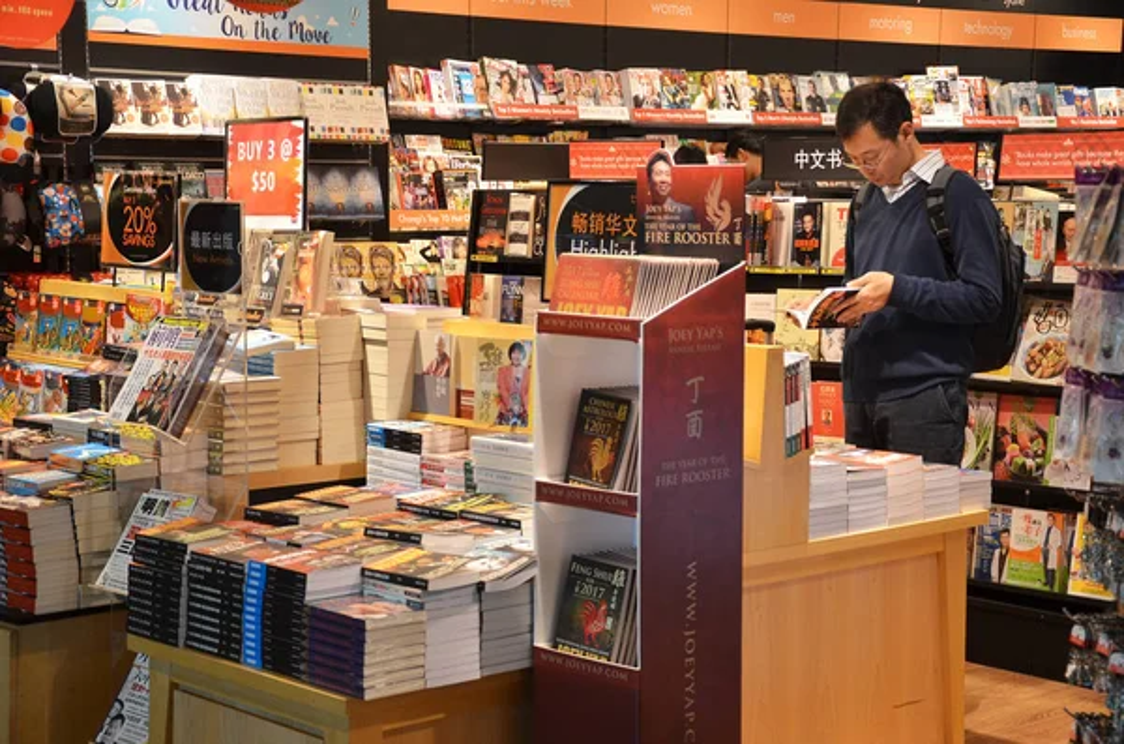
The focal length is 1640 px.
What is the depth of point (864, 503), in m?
4.008
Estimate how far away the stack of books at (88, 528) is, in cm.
433.6
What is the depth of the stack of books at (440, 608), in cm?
341.0
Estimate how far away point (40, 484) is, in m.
4.406
